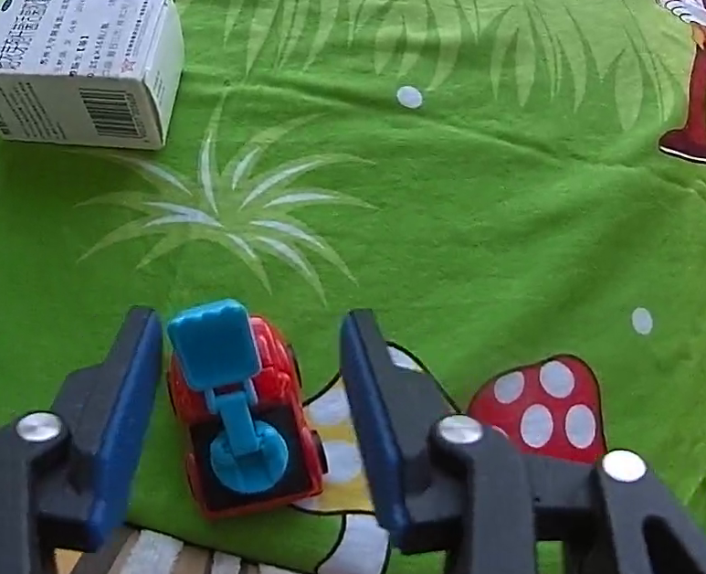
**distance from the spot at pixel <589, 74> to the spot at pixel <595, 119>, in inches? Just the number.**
1.0

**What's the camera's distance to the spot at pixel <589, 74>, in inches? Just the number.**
8.7

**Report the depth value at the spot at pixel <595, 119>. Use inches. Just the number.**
8.4

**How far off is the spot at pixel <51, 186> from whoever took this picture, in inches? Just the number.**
6.8

